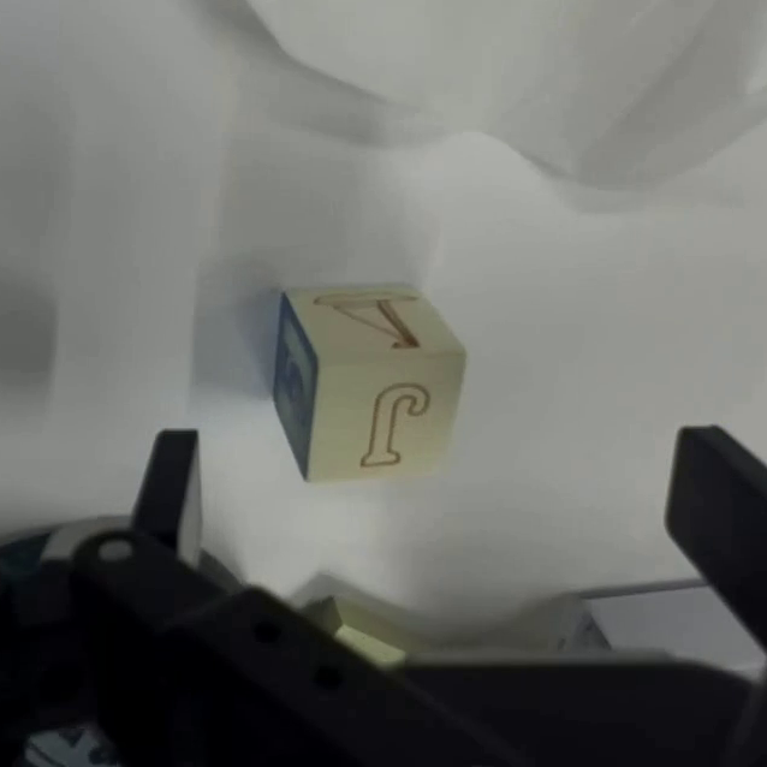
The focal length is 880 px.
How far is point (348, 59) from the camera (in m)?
0.152
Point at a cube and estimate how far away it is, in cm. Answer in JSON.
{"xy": [369, 350], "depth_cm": 16.7}
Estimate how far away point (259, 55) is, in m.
0.162
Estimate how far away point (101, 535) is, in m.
0.117
